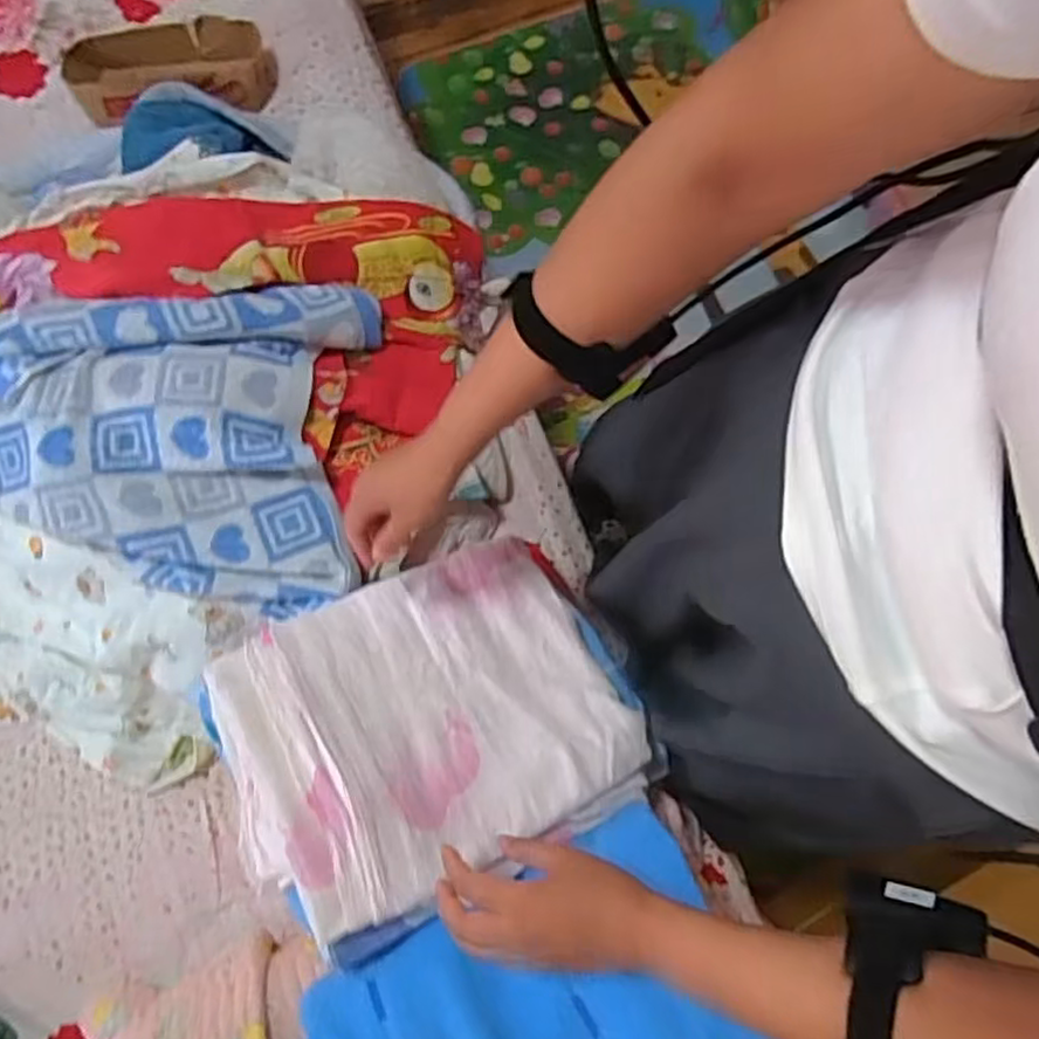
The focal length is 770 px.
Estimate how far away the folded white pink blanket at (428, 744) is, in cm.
69.0
